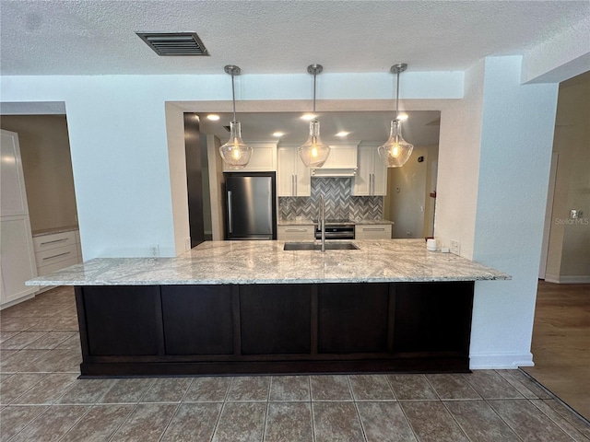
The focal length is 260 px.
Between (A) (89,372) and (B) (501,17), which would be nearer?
(B) (501,17)

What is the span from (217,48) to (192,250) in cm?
172

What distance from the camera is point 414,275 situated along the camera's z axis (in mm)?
1692

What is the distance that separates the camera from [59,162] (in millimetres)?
4199

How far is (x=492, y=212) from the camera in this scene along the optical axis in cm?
196

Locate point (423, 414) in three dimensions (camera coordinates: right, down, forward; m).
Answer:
(0.82, 1.23, 1.65)

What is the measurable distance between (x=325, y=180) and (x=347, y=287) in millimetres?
3311

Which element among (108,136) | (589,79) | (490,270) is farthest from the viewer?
(589,79)

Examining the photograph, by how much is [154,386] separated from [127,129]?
2013 millimetres

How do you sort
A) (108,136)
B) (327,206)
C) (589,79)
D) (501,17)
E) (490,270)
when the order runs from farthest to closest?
(327,206) > (589,79) > (108,136) > (490,270) > (501,17)

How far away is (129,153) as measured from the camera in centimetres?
214

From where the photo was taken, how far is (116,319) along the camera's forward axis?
200 centimetres

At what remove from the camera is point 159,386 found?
6.33 ft

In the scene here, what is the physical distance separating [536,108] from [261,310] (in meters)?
2.51

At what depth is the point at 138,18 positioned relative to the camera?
54.1 inches

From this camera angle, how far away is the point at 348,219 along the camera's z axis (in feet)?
16.5

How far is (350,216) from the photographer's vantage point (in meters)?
5.09

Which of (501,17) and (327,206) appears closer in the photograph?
(501,17)

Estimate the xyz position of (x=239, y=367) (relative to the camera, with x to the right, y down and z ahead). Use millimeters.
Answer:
(-436, 1149, 2031)

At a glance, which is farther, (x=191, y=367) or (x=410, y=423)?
(x=191, y=367)

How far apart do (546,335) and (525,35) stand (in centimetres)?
259

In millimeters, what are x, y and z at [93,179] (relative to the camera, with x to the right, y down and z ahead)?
(-1668, -347, 2152)

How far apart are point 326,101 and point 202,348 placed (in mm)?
2208
